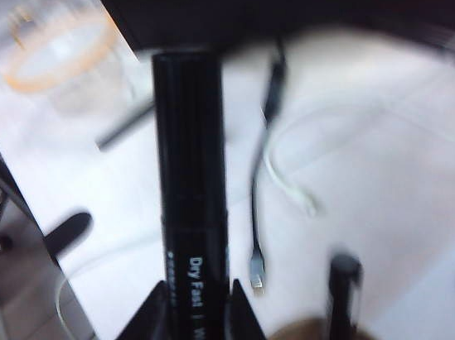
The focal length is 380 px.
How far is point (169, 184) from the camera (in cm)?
8.0
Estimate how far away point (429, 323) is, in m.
0.25
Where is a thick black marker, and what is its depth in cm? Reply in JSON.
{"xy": [187, 77], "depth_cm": 7.3}
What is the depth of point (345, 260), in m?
0.16
